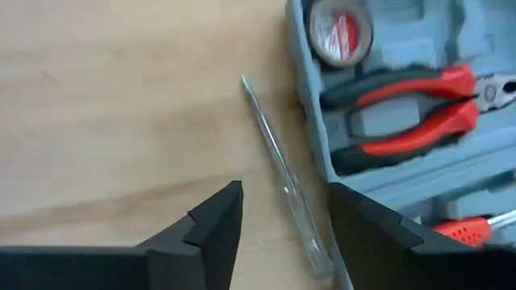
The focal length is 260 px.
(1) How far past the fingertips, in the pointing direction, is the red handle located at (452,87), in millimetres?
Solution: 66 millimetres
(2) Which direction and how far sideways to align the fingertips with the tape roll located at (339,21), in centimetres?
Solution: right: 3.4 centimetres
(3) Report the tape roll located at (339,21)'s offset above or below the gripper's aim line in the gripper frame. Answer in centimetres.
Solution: up: 7.2 centimetres
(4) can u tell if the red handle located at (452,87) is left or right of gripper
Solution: right
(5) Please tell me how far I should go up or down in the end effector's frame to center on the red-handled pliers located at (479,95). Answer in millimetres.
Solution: up: 30 millimetres
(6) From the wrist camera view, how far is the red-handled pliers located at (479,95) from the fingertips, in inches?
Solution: 6.1 inches
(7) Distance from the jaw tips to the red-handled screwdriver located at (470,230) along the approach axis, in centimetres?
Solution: 4.4 centimetres
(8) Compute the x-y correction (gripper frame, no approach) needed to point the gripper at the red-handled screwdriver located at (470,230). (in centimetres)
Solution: right: 12.7 centimetres; down: 5.3 centimetres
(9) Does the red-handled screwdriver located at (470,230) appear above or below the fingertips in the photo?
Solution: below
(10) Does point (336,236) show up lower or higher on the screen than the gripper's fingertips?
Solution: lower
